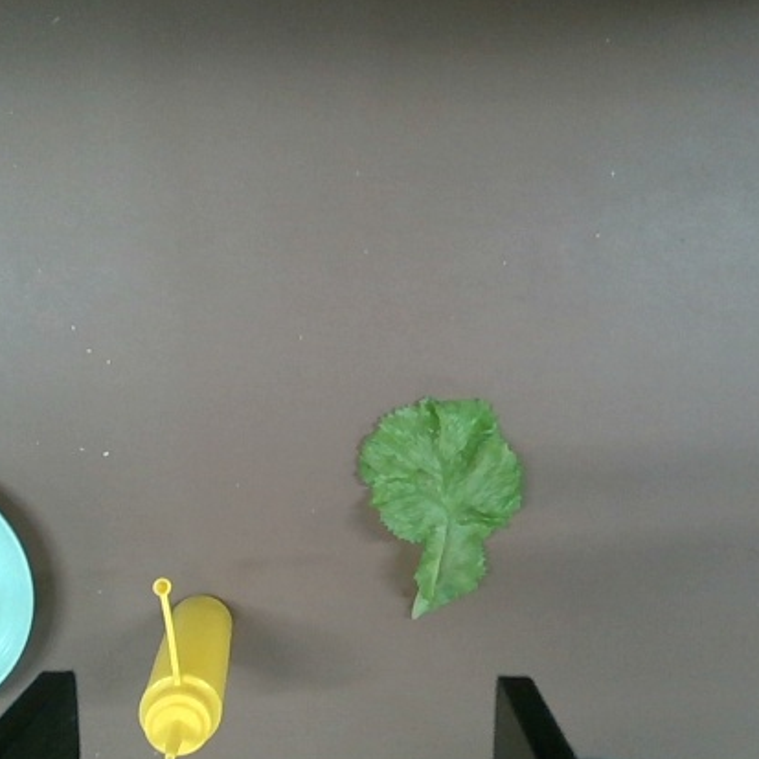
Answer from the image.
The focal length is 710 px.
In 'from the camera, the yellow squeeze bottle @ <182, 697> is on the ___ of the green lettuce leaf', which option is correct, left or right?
left
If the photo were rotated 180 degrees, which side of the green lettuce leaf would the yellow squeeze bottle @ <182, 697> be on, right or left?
right
